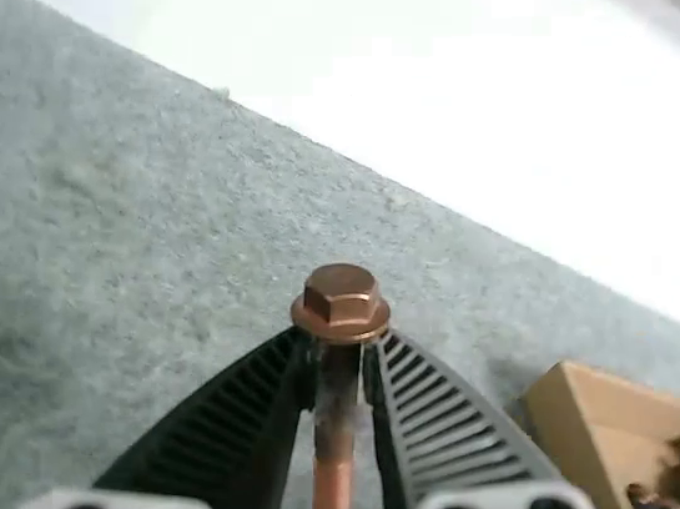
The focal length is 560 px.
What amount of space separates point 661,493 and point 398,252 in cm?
23.0

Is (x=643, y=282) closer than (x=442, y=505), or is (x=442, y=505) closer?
(x=442, y=505)

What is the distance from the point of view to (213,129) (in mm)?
407

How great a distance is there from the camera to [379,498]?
0.256 metres

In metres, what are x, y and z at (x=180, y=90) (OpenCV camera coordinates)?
(-0.119, -0.123, 0.420)

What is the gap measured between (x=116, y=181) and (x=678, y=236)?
49.3cm

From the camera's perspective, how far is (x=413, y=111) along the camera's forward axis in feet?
1.500

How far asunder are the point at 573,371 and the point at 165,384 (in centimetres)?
24.1

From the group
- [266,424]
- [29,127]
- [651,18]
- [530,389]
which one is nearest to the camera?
[266,424]

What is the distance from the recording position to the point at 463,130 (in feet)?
1.532

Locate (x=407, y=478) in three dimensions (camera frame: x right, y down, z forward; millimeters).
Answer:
(9, 31, 79)

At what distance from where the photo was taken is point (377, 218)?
1.428ft

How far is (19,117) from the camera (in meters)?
0.314

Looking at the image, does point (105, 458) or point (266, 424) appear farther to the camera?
point (105, 458)

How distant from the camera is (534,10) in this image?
408mm

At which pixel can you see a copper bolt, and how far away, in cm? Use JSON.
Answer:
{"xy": [335, 419], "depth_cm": 12.5}

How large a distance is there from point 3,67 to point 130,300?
18.3 cm

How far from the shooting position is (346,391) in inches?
4.75
